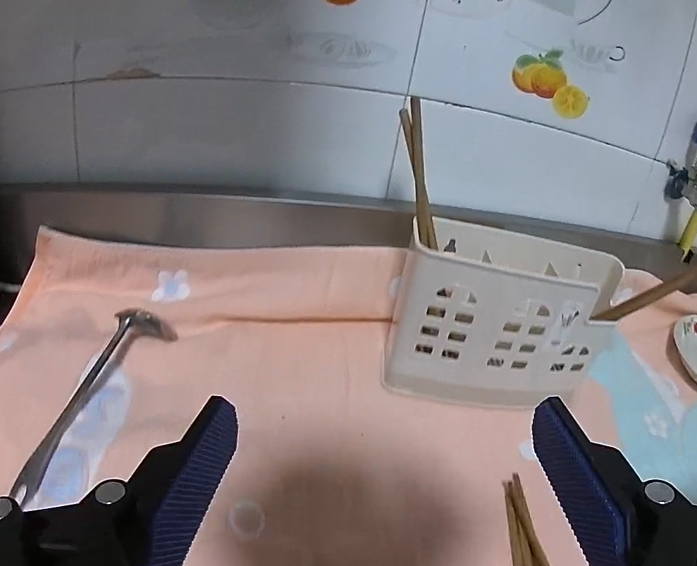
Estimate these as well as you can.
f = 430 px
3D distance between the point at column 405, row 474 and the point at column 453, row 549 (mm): 71
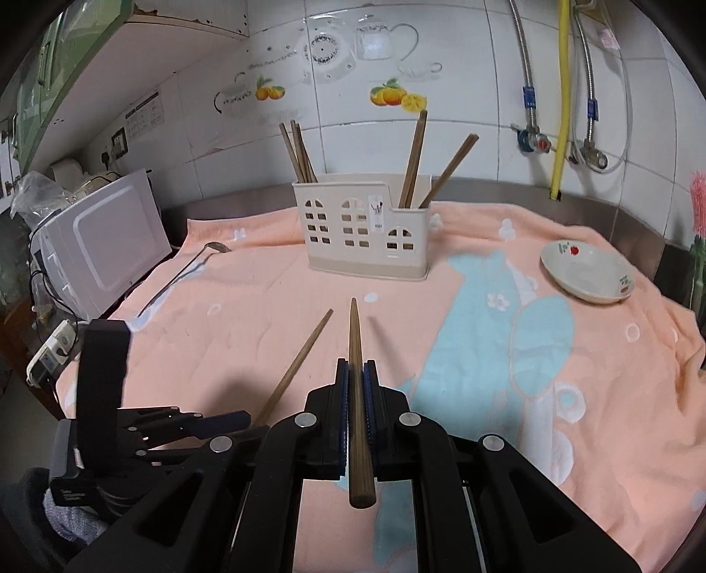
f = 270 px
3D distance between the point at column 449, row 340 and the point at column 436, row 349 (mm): 21
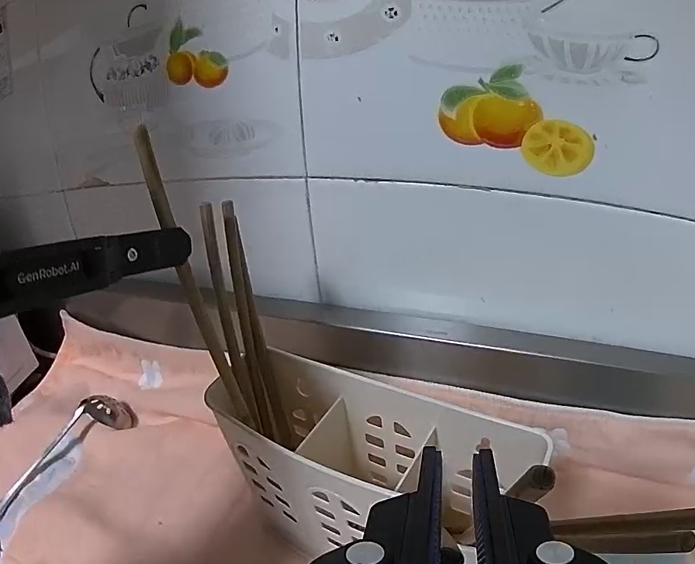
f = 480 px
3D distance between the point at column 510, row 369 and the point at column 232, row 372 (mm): 198
